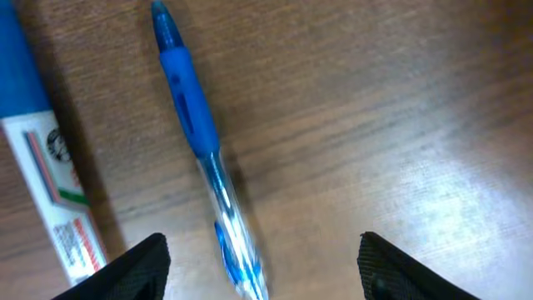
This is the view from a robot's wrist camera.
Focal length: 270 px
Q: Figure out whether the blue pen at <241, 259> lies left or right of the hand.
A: left
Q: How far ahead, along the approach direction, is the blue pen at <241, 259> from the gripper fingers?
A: approx. 1.8 centimeters
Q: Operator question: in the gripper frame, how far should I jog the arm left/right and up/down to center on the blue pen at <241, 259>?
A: left: 1.1 centimeters, down: 2.7 centimeters
